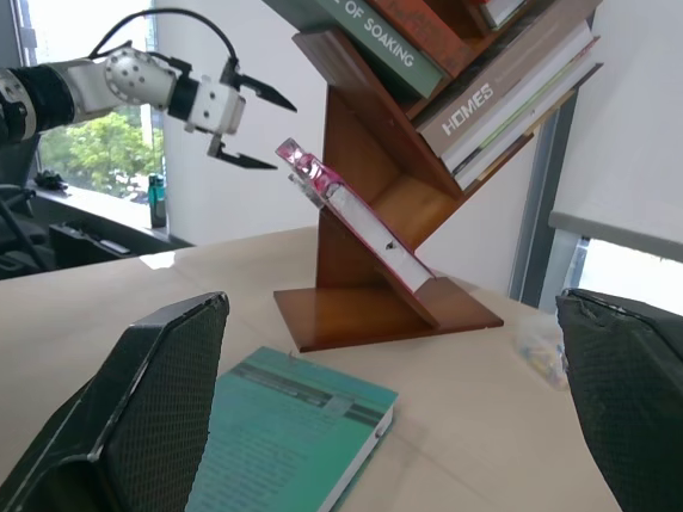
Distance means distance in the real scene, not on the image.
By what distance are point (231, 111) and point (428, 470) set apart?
1.359ft

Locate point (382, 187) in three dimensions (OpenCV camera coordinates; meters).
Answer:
(0.060, -0.100, 0.691)

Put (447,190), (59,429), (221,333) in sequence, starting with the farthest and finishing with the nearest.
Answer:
1. (447,190)
2. (221,333)
3. (59,429)

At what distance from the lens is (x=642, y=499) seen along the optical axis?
6.9cm

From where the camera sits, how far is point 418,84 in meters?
0.478

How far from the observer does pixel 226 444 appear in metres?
0.373

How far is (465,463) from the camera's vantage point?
393 millimetres

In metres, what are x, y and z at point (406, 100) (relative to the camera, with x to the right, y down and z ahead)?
(0.072, -0.171, 0.517)

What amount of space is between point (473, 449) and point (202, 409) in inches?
14.85

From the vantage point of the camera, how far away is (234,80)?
1.743ft

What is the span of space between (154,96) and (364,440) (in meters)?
0.412

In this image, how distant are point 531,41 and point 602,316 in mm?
510

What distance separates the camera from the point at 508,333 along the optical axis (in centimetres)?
62.1

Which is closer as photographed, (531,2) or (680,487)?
(680,487)

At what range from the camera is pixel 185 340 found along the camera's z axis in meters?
0.080

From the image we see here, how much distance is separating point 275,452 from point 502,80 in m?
0.443

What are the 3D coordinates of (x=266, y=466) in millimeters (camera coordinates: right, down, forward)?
(-57, 160, 358)

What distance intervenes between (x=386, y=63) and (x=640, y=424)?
0.444 m

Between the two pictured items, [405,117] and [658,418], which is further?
[405,117]

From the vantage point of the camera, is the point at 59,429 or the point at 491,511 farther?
the point at 491,511

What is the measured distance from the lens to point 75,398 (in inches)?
2.54

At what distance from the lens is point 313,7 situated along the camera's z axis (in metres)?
0.436

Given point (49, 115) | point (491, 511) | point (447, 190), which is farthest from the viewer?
point (447, 190)
